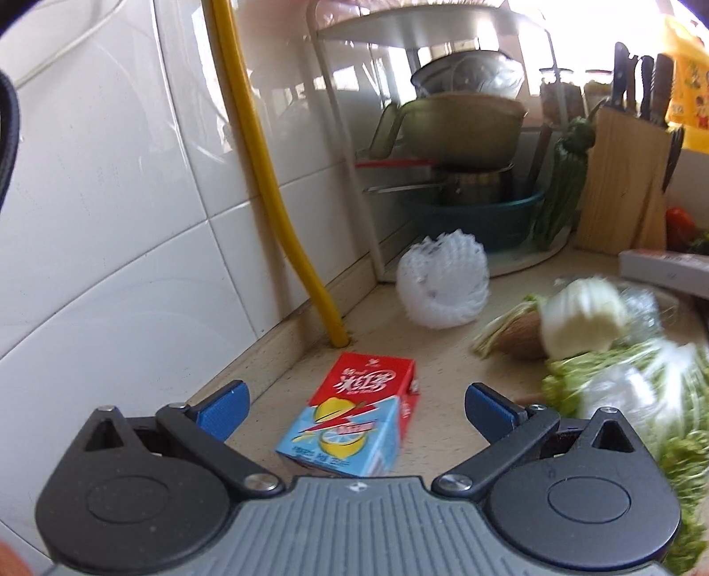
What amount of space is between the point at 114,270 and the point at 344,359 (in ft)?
0.63

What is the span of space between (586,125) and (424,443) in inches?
17.75

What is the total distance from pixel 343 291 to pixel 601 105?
16.86 inches

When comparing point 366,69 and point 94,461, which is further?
point 366,69

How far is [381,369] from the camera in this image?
0.24 metres

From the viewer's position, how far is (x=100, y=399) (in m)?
0.19

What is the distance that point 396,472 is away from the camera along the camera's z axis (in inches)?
8.12

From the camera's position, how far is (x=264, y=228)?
0.30m

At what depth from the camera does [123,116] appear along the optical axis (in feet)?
0.55

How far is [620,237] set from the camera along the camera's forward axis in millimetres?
345

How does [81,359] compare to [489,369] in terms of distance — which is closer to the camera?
[81,359]

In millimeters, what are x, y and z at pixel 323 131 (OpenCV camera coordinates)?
(-39, -200, 341)

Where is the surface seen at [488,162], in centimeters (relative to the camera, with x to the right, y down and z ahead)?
(17.0, -18.4, 37.5)

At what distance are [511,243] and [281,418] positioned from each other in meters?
0.36

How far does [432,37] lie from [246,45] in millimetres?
286

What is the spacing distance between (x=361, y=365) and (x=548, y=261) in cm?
31.1

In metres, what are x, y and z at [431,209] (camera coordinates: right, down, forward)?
(0.092, -0.119, 0.389)

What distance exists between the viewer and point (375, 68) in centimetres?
39.5

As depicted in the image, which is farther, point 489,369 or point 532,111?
point 532,111

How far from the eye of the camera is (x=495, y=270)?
38.9cm

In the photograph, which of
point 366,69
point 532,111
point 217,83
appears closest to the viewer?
point 217,83

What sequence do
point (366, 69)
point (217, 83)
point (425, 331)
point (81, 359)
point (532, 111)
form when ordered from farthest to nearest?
point (532, 111) → point (366, 69) → point (425, 331) → point (217, 83) → point (81, 359)

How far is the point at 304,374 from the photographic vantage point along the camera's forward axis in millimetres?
320
